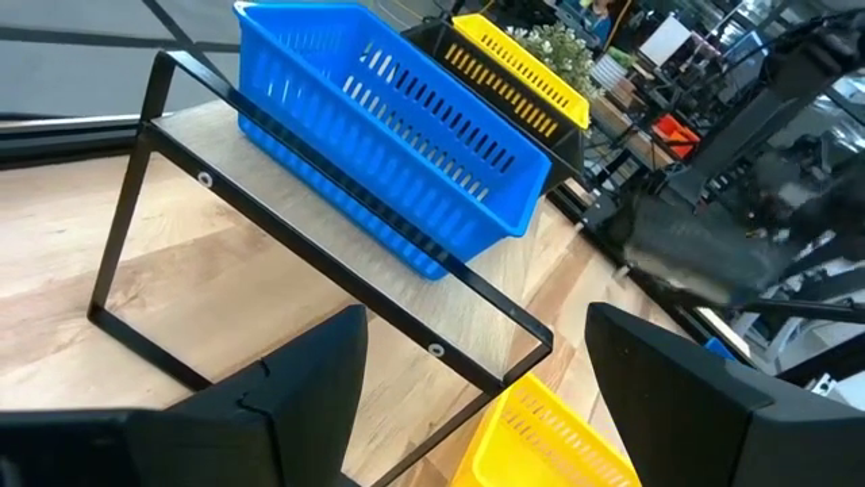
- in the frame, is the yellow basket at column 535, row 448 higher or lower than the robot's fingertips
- The yellow basket at column 535, row 448 is lower in the frame.
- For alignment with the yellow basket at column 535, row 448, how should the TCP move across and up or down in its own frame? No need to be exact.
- It's 0.07 metres to the right and 0.24 metres down in the gripper's frame.
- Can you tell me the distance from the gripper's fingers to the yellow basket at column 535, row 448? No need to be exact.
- Around 0.32 metres to the yellow basket at column 535, row 448.
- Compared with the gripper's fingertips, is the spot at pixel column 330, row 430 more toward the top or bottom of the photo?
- The spot at pixel column 330, row 430 is closer to the bottom edge than the gripper's fingertips.
